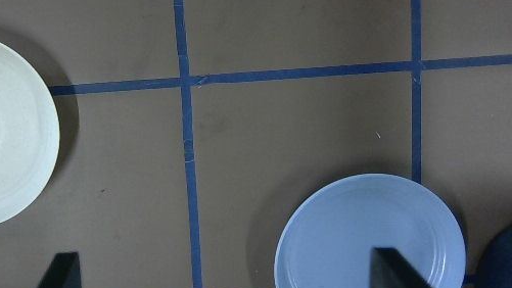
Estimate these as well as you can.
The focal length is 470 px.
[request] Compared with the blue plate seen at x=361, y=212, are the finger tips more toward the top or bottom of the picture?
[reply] The finger tips are closer to the bottom edge than the blue plate seen at x=361, y=212.
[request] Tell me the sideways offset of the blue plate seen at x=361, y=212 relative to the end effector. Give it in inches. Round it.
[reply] For the fingers to line up with the blue plate, the hand should shift 7 inches right.
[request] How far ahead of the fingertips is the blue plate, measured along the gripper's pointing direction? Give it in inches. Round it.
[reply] Ignoring sideways offset, the blue plate is ahead of the fingertips along the tool axis by 13 inches.
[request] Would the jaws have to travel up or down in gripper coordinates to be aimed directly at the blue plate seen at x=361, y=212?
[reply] In the end effector's frame, pointing straight at the blue plate seen at x=361, y=212 requires the gripper to move down.
